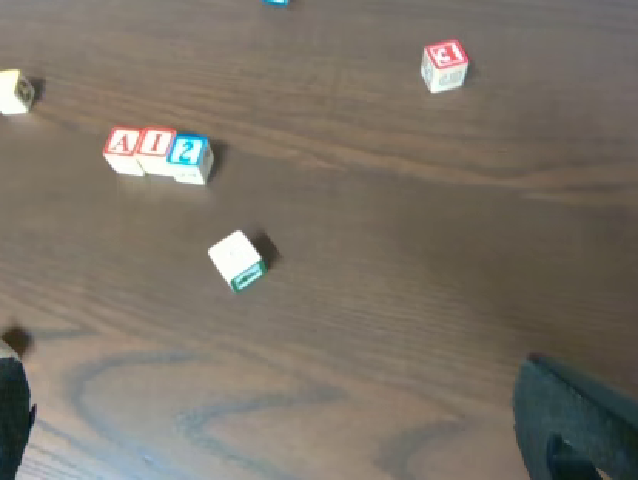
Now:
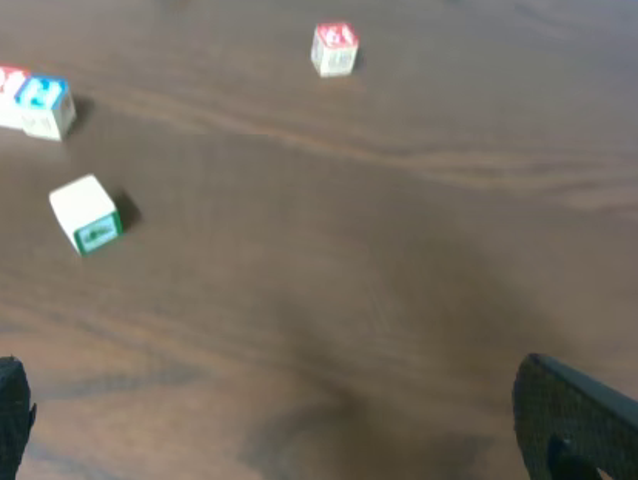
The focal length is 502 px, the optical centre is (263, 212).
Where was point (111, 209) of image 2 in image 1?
[258, 258]
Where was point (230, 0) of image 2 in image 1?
[337, 14]
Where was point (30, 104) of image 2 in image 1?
[178, 160]
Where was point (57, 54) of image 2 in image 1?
[190, 97]
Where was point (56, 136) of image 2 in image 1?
[201, 182]
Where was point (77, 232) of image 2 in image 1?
[233, 279]
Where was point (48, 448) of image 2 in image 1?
[231, 450]
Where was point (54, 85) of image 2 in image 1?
[197, 143]
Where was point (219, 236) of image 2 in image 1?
[346, 270]
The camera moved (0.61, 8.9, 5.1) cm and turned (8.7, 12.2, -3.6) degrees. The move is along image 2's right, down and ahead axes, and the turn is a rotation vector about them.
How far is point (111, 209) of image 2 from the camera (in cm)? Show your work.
Match in image 1: (258, 258)
Lens distortion: small
Corrected for the turn = (258, 258) rotated by (-8.7, -12.2, 3.6) degrees = (142, 335)
Shift in y = 335 − 209 = 126 px
Pixels from centre = 335 − 212 = 123 px
Depth = (focal length × move down − pixels from centre × move ahead) / shift = (502 × 8.9 − 123 × 5.1) / 126 = (4467.8 − 627.3) / 126 = 3840.5 / 126 = 30.5 cm
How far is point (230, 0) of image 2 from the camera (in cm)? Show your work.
Match in image 1: (337, 14)
Lens distortion: small
Corrected for the turn = (337, 14) rotated by (-8.7, -12.2, 3.6) degrees = (238, 101)
Shift in y = 101 − 0 = 101 px
Pixels from centre = 101 − 212 = -111 px
Depth = (focal length × move down − pixels from centre × move ahead) / shift = (502 × 8.9 − (-111) × 5.1) / 101 = (4467.8 − (-566.1)) / 101 = 5033.9 / 101 = 49.8 cm
